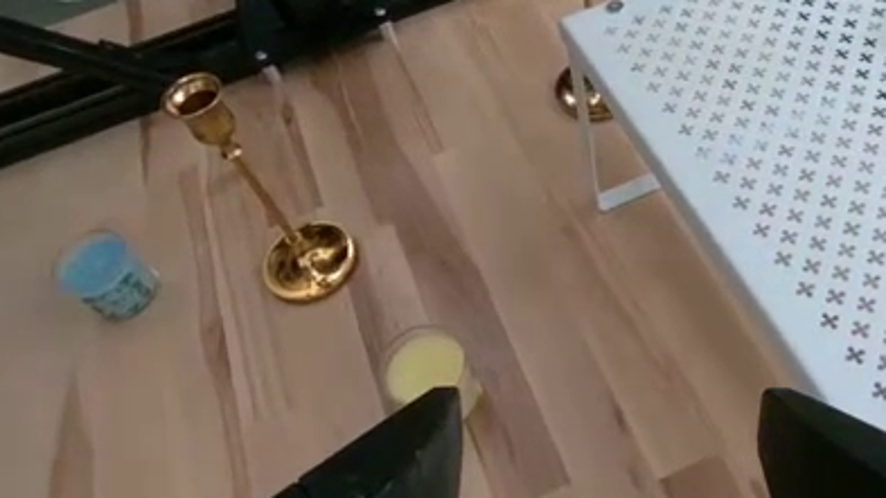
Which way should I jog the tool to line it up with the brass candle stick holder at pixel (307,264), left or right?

Left

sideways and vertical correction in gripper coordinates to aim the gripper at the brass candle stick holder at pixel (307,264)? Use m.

0.181 m to the left; 0.104 m down

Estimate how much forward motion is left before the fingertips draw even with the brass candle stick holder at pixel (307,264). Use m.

0.384 m

